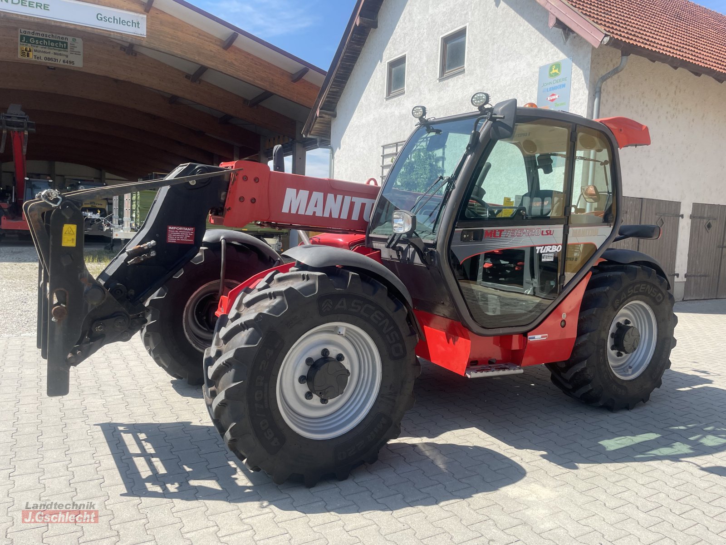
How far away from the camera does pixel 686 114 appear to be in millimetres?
10805

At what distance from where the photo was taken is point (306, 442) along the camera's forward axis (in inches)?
127

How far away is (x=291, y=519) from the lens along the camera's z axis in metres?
2.87

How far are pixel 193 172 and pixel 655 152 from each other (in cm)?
945

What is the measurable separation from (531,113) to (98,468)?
3.66 metres

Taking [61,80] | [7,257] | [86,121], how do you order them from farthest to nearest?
[86,121]
[61,80]
[7,257]

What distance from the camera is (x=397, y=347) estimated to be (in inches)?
137

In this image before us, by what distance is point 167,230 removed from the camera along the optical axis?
3.89m

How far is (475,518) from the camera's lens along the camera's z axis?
295 cm

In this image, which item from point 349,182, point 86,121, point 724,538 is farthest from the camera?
point 86,121

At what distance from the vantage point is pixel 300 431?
3277 millimetres

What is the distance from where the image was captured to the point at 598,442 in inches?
159

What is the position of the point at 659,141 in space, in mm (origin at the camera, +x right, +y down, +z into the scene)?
(5525, -2427, 10477)

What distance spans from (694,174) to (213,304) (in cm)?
1035

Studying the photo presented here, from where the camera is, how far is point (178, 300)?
4715mm

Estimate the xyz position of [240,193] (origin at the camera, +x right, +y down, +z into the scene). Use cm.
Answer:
(-85, -55, 392)

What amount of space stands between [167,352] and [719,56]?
11.6 metres

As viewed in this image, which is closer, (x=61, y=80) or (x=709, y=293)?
(x=709, y=293)

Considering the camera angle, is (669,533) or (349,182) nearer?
(669,533)

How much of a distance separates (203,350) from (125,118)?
22560 millimetres

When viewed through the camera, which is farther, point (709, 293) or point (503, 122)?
point (709, 293)

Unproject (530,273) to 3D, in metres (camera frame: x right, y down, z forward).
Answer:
(1.25, 0.01, 4.21)

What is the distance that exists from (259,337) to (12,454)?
1853 millimetres
